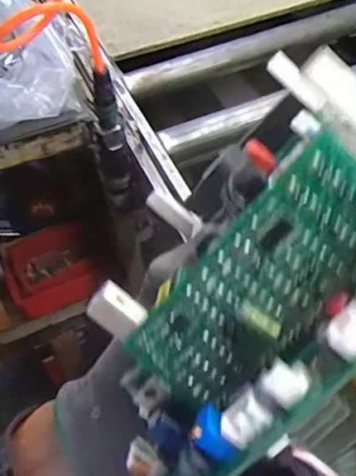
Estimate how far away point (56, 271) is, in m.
1.010
